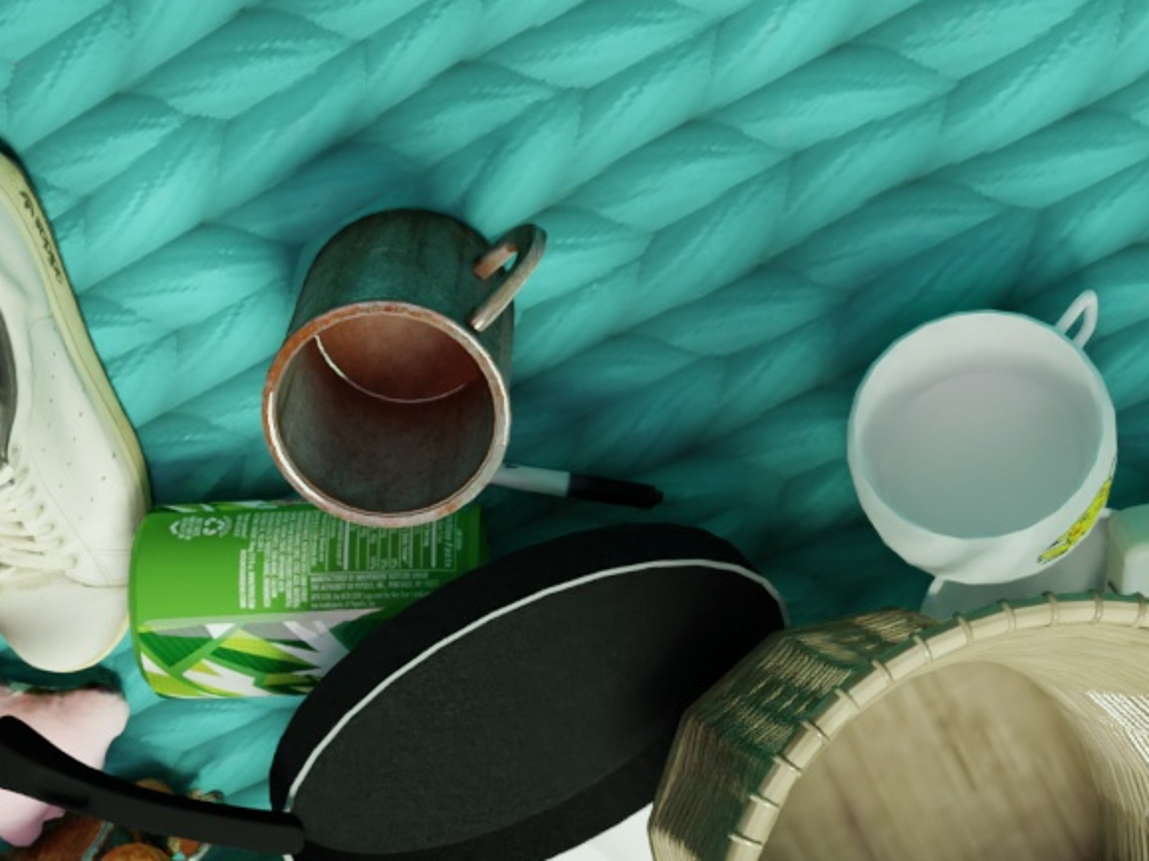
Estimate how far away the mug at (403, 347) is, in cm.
68.7
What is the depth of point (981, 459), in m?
0.650
